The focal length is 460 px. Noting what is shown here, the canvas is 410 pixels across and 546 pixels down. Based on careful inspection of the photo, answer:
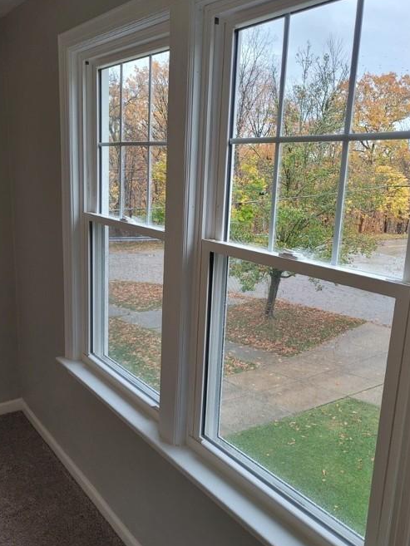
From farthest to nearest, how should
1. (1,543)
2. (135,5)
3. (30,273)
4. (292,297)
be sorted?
(30,273), (1,543), (135,5), (292,297)

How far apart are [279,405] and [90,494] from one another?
138 cm

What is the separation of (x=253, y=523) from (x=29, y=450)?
180 cm

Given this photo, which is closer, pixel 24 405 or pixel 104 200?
pixel 104 200

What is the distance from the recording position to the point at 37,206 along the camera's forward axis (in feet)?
8.16

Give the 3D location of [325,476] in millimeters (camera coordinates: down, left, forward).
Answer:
(553, -327, 1226)

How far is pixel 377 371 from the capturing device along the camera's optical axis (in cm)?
107

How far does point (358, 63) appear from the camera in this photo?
41.5 inches

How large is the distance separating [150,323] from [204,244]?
1.73 ft

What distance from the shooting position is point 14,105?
8.46ft

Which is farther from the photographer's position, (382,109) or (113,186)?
(113,186)

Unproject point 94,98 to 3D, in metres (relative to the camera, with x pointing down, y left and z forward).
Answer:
(-0.76, 0.48, 2.04)

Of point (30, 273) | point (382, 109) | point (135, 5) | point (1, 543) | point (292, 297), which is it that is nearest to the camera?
point (382, 109)

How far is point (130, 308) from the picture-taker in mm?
2016

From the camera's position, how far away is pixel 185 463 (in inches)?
60.9

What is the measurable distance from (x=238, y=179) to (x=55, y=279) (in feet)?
4.47

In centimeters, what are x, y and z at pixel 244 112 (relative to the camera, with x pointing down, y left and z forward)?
(-47, -12, 136)

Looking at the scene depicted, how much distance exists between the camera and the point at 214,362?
5.04ft

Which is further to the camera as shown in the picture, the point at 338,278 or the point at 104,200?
the point at 104,200

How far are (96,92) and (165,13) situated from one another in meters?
0.66

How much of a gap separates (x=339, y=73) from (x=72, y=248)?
1491 millimetres

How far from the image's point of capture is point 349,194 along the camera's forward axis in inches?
43.1

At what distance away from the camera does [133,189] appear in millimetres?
1912
